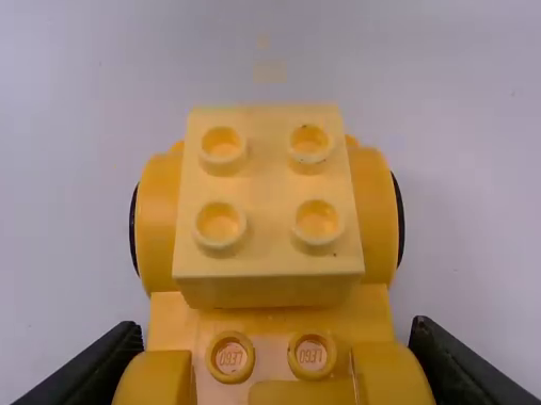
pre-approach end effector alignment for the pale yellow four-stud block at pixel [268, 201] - Left by 1 mm, up by 37 mm.
